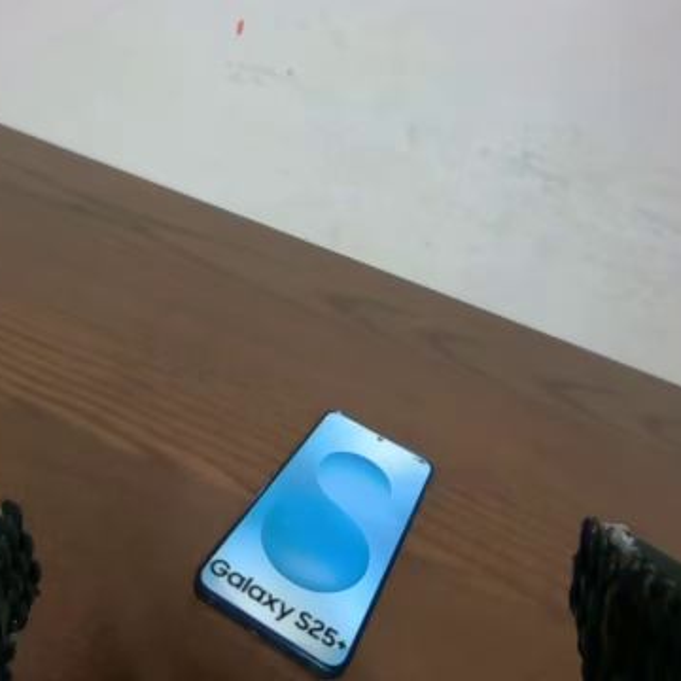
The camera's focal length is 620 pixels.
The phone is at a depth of twenty-eight centimetres.
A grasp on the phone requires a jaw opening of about seven centimetres.
